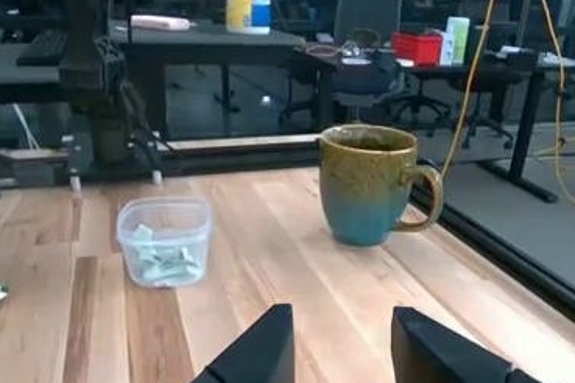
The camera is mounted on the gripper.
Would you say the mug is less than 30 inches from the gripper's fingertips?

yes

